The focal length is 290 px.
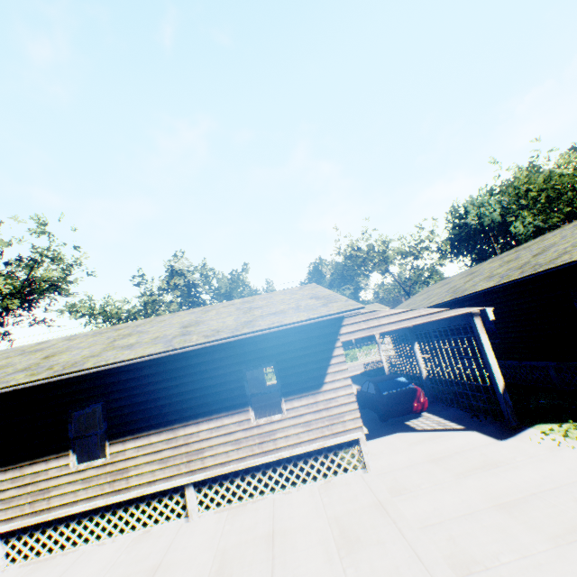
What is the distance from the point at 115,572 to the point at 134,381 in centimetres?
414

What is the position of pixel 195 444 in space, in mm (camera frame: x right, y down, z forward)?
(-2633, 4388, 8141)

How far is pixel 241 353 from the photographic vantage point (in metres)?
8.74

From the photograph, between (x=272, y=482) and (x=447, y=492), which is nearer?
(x=447, y=492)

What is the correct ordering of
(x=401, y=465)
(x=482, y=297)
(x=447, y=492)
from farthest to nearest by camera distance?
(x=482, y=297) → (x=401, y=465) → (x=447, y=492)

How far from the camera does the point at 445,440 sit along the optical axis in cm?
909

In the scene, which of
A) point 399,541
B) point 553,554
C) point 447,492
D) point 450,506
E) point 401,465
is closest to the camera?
point 553,554

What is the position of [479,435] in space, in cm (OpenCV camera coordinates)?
(586, 453, 886)

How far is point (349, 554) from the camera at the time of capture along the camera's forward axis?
17.3 feet

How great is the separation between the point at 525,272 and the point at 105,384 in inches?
575

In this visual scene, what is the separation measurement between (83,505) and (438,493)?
8.95 metres

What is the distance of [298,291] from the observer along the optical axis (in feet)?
42.4

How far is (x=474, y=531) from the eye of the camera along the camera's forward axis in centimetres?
511

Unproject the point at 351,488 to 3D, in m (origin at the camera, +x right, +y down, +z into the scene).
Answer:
(1.64, 5.22, 7.54)

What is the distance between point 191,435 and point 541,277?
44.6 ft

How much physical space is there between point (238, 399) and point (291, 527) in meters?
3.27

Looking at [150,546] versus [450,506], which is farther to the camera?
[150,546]

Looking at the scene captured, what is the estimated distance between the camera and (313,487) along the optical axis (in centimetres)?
805

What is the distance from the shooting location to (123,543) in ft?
24.4

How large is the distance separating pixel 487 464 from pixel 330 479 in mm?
4003

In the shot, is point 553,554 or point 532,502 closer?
point 553,554

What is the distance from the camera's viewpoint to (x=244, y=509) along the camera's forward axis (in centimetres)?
770

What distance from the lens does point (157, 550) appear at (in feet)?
22.2
